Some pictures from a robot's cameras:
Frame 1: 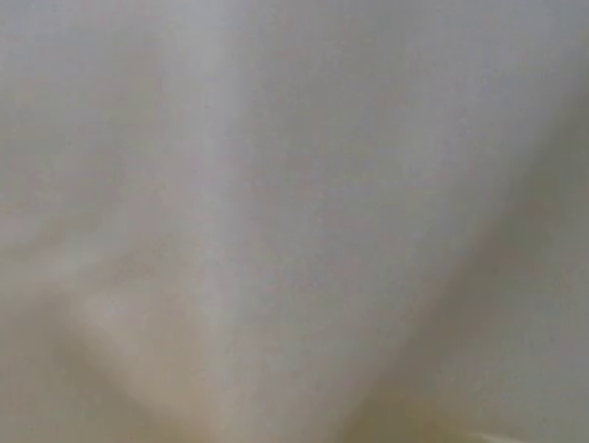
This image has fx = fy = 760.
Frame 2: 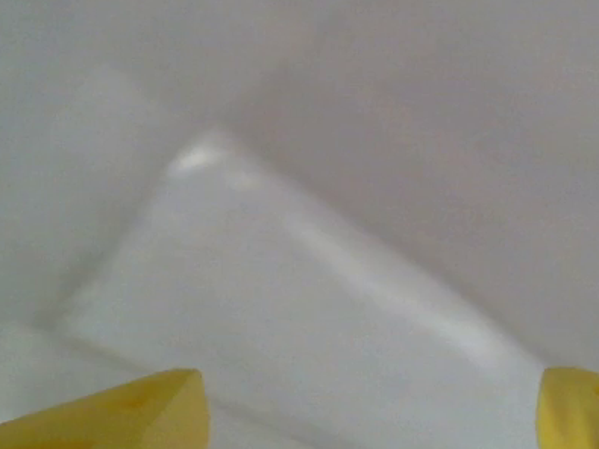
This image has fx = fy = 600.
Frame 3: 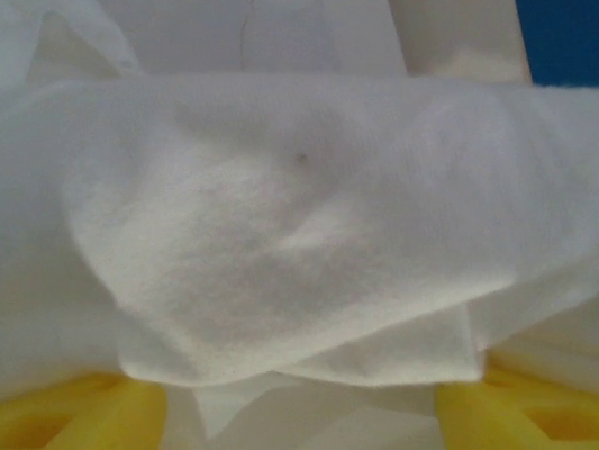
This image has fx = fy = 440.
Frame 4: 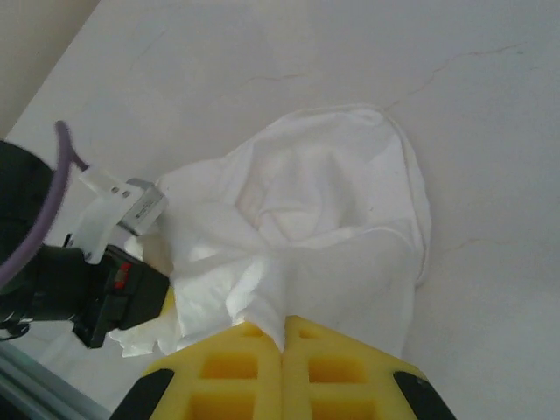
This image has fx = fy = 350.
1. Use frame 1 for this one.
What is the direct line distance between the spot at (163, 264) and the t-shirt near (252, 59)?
~0.034 m
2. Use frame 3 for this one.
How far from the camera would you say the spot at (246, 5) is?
~0.328 m
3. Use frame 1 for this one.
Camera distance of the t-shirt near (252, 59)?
~0.114 m
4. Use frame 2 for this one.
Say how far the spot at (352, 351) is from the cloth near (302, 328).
~0.019 m
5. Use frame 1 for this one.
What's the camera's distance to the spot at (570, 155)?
~0.096 m
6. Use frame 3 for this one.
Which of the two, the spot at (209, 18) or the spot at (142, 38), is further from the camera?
the spot at (209, 18)
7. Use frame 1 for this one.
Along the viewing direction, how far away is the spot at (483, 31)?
~0.101 m
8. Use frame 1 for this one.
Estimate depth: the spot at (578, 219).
~0.096 m
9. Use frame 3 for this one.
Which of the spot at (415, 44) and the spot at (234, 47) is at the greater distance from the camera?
the spot at (415, 44)
